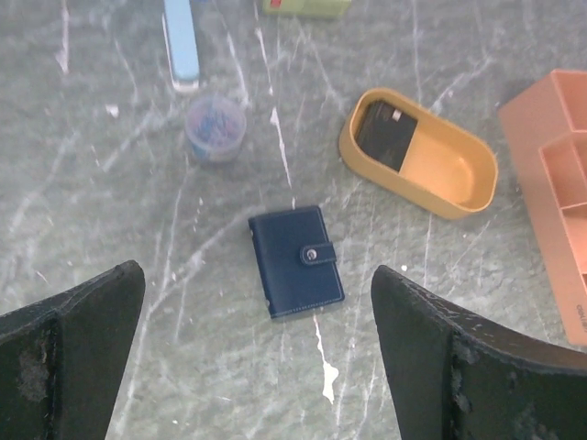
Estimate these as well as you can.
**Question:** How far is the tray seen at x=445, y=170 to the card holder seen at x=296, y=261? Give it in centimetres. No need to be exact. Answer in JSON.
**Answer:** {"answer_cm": 24}

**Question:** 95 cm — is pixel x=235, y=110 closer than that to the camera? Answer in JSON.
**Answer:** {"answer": true}

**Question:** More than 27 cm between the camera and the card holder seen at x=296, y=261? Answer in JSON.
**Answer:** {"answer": true}

